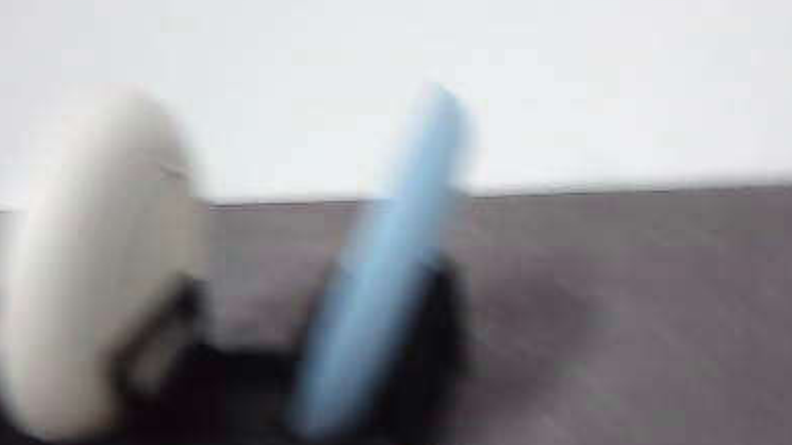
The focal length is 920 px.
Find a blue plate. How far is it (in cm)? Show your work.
Pixel: (374, 292)
Opposite edges: (308, 438), (459, 108)
Span in the image = sqrt((459 - 308)**2 + (438 - 108)**2) = 363 px
Physical span ~ 17.5 cm
Distance from the camera = focal length * physical span / span in the image = 920 * 17.5 / 363 = 44.4 cm
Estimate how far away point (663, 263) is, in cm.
65.2
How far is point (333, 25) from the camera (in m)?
0.77
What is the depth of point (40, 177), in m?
0.41
